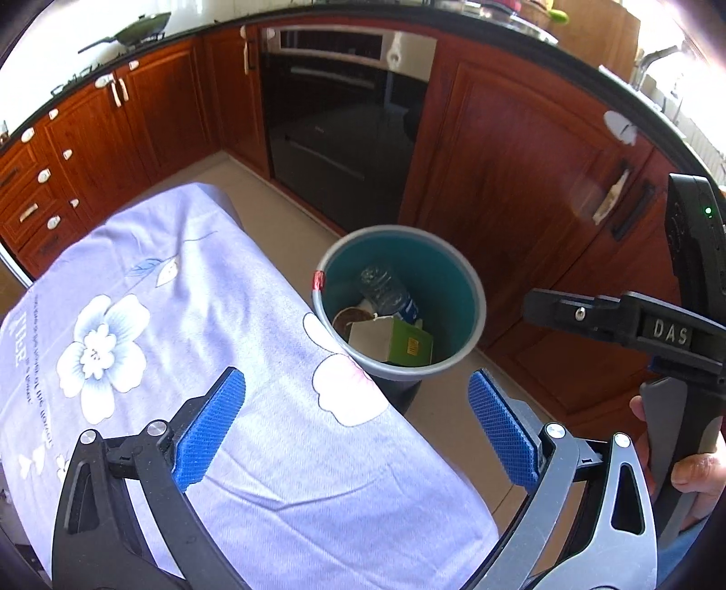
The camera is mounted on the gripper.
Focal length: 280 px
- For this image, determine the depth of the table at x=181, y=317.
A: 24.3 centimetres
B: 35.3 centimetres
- A
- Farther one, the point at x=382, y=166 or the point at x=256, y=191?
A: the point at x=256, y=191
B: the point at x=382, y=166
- A
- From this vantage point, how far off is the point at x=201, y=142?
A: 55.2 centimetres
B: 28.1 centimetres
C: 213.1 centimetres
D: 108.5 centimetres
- D
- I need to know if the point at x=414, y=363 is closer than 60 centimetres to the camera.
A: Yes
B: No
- A
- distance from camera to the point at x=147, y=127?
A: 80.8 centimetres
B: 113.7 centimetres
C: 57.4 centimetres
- A
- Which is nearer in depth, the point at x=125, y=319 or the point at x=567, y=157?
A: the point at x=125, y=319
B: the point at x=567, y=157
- A
